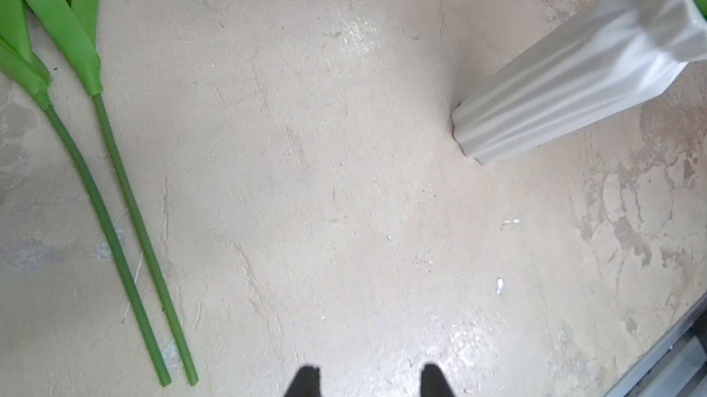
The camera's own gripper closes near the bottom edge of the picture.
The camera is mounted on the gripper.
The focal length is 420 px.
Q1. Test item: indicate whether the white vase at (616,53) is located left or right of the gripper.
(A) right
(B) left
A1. (A)

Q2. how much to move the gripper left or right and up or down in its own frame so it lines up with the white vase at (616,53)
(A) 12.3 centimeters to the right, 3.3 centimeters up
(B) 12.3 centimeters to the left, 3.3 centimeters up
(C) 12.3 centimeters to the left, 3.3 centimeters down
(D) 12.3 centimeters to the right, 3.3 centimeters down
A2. (A)

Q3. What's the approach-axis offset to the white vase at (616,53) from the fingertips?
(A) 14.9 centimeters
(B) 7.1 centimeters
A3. (A)

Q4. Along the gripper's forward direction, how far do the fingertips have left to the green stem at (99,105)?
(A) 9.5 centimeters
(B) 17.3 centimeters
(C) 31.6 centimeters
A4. (B)

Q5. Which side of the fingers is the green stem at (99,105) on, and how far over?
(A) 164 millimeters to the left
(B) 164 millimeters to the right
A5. (A)

